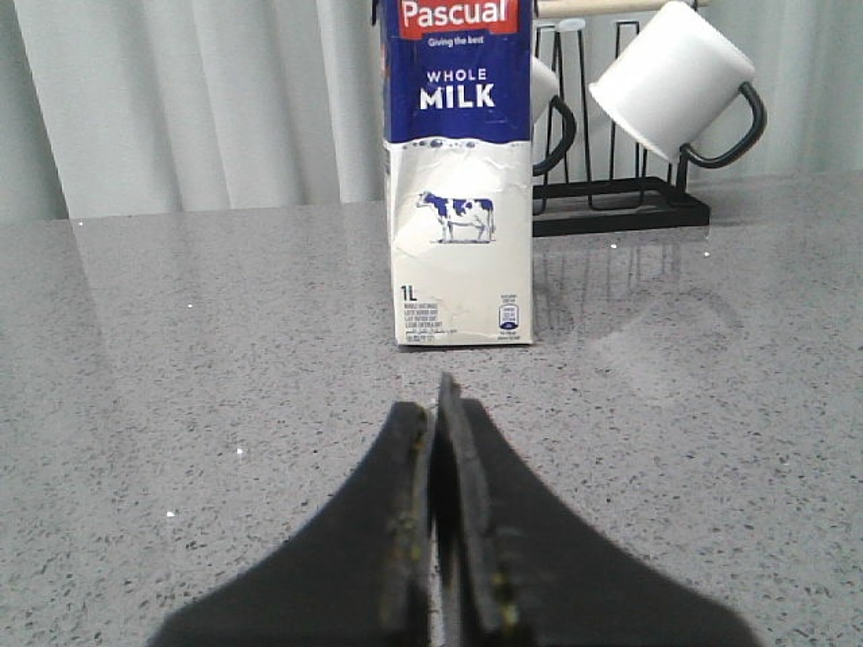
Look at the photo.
Pushing the cup to the carton @ (456, 57) moves it, in depth from the camera, closer
direction to move the cup to reach the carton @ (456, 57), left or right: left
